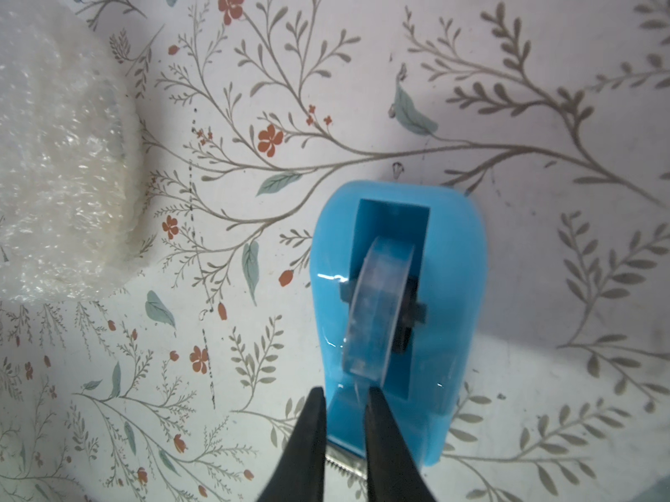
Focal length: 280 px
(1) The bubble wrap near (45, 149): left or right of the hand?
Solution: Left
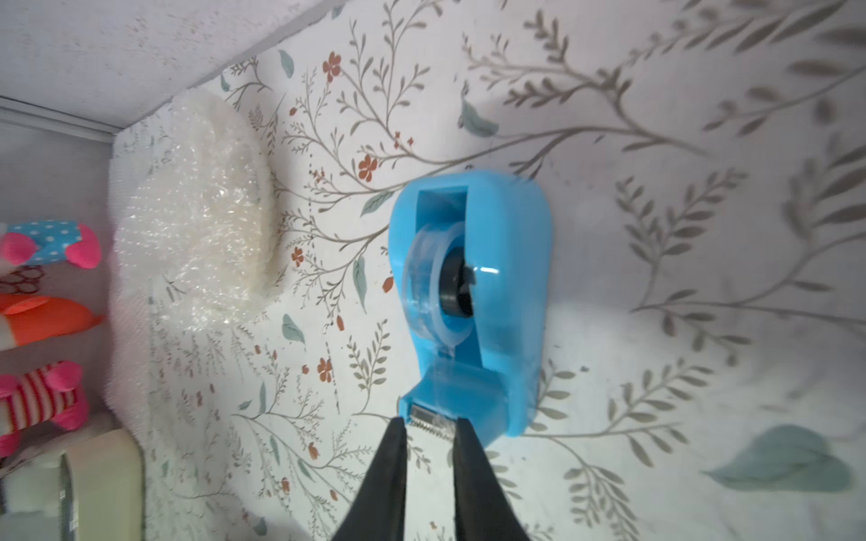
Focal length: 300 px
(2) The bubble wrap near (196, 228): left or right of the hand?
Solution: Left
